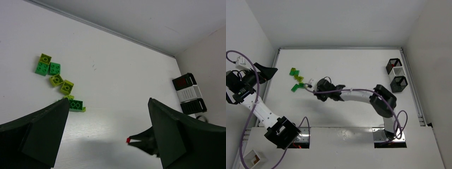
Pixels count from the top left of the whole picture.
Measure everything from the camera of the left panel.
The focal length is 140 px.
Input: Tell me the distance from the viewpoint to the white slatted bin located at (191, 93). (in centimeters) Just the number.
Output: 82.1
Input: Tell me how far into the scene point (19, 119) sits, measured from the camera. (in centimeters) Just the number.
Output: 9.0
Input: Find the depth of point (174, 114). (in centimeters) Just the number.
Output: 9.5
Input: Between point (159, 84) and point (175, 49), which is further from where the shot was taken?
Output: point (175, 49)
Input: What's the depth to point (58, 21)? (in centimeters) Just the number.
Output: 55.2
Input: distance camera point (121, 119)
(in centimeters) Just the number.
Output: 55.1
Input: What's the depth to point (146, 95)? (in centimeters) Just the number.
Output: 69.9
